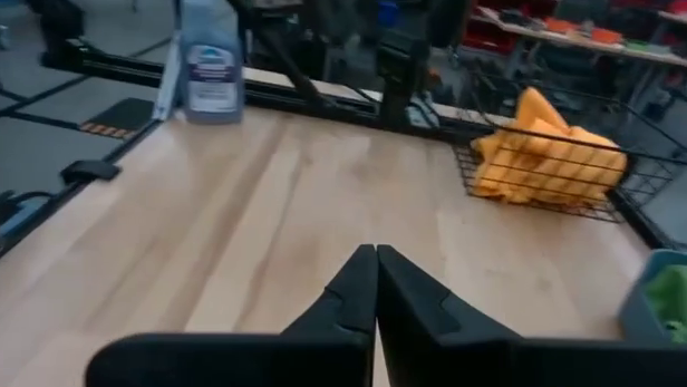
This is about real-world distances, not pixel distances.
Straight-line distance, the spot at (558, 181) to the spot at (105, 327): 21 inches.
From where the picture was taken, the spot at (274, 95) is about 26 inches away.
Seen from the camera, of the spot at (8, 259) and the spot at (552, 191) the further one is the spot at (552, 191).
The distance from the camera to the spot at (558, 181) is 19 inches.
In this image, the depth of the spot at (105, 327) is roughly 11 inches.
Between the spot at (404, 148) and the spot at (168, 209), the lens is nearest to the spot at (168, 209).
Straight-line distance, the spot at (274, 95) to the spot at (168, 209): 13 inches.
